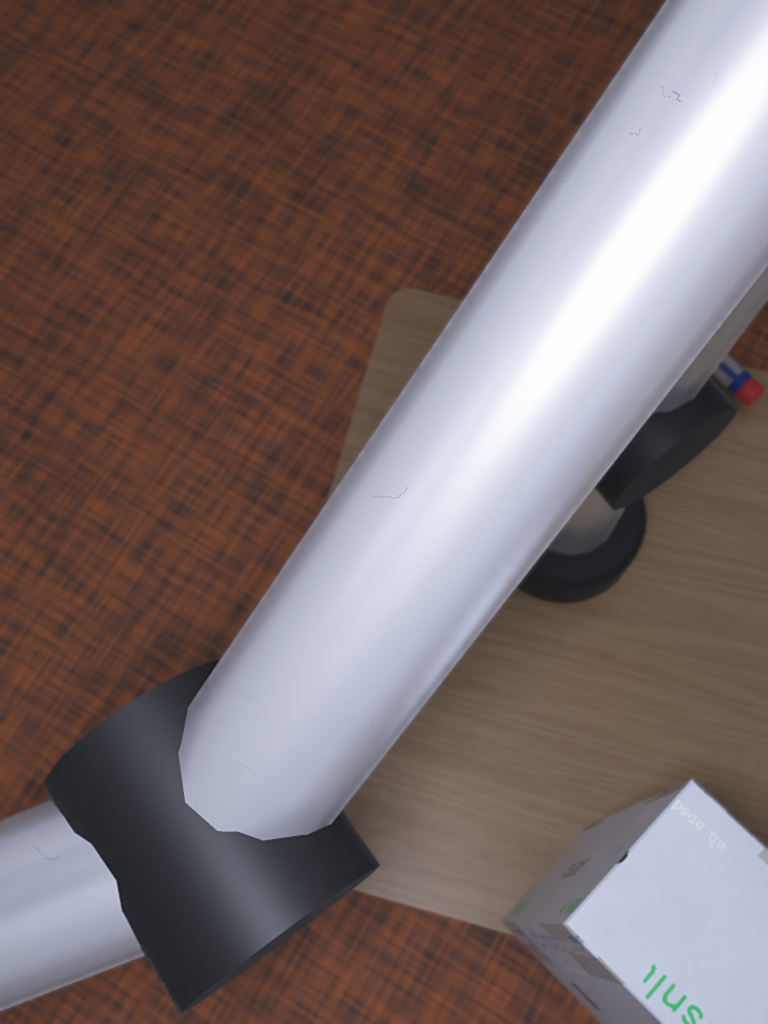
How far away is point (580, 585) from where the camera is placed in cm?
56.5

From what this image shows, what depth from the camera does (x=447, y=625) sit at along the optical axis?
0.247 m

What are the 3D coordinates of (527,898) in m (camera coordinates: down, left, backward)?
(0.173, -0.064, -0.519)

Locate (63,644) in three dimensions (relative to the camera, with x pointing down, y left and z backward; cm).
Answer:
(6.8, 16.3, -59.1)

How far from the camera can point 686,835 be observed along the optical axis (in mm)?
358

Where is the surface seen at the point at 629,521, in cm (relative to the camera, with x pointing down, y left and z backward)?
(0.5, -12.1, -57.3)

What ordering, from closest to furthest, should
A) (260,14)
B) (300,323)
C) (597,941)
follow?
(597,941)
(300,323)
(260,14)

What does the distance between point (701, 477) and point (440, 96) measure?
28.2 cm

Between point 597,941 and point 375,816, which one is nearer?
point 597,941

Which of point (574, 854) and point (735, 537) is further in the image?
point (735, 537)

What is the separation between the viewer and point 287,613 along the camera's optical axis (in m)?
0.255

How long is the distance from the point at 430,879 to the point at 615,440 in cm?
37.1

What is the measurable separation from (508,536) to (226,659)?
0.253ft

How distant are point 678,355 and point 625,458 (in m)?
0.199

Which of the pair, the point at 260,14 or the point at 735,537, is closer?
the point at 735,537

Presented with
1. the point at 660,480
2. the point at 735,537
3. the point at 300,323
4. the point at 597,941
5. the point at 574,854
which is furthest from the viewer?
the point at 300,323

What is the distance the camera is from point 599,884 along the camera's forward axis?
354 millimetres

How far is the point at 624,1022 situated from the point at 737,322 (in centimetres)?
26.0

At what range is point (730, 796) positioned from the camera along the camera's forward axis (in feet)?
1.849

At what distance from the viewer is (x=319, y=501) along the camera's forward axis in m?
0.616

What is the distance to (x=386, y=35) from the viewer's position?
28.20 inches

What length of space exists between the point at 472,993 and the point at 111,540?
0.942 feet

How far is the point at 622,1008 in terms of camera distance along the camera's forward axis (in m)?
0.400
